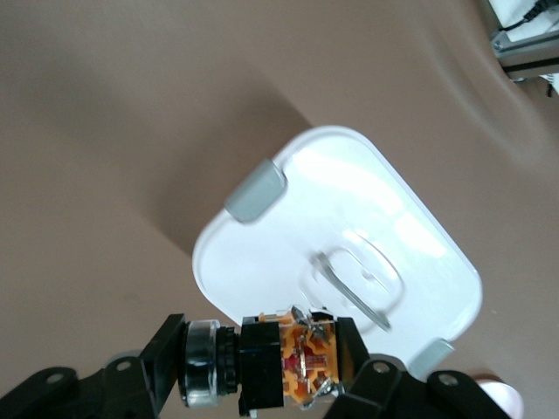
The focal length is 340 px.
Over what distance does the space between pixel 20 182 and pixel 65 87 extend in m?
0.135

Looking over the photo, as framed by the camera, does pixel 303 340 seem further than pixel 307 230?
No

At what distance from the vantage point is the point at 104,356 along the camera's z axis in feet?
1.680

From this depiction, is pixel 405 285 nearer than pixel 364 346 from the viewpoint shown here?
No

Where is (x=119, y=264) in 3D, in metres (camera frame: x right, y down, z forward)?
(-0.232, 0.072, 0.480)

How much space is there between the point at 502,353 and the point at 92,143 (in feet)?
2.643

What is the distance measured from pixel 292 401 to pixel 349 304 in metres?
0.256

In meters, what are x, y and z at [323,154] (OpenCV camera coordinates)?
(0.040, -0.058, 0.331)

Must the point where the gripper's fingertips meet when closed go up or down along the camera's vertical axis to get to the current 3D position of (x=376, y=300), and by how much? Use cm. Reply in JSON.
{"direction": "down", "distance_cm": 3.9}

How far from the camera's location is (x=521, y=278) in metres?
0.619

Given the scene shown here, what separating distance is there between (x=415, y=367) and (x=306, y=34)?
0.454 meters

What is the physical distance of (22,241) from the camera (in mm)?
448

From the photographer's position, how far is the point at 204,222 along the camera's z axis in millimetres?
486

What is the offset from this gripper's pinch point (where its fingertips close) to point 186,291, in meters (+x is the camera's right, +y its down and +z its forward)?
(-0.134, 0.057, 0.345)

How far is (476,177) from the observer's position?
0.546 metres

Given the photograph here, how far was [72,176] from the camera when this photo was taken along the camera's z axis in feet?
1.439

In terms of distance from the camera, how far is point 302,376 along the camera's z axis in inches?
5.34

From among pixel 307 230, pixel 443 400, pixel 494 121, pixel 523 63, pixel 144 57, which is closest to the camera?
pixel 443 400

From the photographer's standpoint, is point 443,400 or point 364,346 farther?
point 364,346

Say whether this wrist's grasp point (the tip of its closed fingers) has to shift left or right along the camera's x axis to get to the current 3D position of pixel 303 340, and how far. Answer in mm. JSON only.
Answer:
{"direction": "right", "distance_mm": 19}

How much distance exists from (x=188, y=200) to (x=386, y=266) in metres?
0.277

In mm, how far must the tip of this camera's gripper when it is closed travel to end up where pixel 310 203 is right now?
196

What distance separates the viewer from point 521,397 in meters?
0.703

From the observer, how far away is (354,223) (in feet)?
1.176

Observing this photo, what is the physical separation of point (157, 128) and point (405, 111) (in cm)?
35.2

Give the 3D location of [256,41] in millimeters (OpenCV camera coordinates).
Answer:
(-34, -223, 436)

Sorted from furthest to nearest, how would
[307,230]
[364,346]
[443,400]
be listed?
[307,230]
[364,346]
[443,400]
